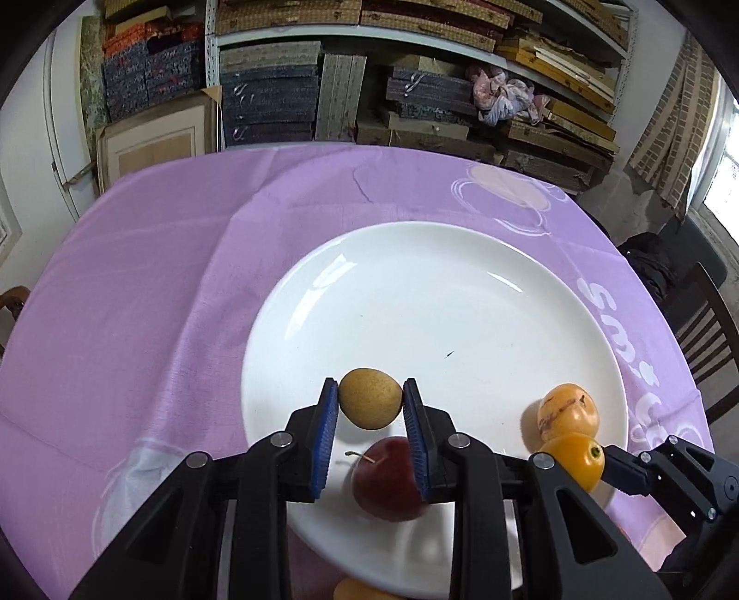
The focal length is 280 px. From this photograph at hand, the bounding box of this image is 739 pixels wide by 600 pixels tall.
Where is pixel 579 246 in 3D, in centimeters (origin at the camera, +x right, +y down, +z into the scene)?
(31.0, -10.1, 33.0)

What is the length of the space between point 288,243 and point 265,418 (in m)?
0.17

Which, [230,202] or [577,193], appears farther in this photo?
[577,193]

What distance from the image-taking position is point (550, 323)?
204mm

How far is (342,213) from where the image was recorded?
0.930 feet

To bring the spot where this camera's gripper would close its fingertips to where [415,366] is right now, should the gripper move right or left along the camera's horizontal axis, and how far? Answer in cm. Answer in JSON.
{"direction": "right", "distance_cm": 2.8}

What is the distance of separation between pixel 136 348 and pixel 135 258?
0.12m

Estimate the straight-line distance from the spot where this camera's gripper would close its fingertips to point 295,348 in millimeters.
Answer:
55

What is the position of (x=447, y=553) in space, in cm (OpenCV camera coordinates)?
(3.9, 12.2, 10.2)

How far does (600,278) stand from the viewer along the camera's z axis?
0.952 ft

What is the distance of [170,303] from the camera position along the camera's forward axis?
7.49 inches

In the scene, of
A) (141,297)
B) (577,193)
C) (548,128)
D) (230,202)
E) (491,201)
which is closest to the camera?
(141,297)

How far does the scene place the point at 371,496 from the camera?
0.10 metres

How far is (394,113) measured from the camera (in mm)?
940

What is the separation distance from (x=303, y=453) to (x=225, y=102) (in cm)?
127.5

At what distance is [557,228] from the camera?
1.139 feet

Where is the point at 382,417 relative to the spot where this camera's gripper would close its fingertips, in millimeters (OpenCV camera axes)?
(5, 10, -14)

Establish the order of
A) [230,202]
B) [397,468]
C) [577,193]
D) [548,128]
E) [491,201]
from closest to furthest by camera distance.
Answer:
[397,468] → [230,202] → [491,201] → [548,128] → [577,193]

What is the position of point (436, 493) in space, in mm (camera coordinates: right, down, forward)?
(18, 48, 64)

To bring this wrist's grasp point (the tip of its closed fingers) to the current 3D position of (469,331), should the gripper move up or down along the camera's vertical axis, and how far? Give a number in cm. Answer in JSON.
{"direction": "up", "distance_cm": 2.3}

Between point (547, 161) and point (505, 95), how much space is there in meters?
0.39

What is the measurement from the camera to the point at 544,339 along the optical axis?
0.20m

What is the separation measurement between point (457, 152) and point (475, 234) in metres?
1.09

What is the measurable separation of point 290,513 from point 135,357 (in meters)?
0.17

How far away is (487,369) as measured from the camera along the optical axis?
0.593ft

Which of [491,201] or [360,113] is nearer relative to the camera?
[491,201]

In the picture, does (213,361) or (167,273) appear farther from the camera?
(167,273)
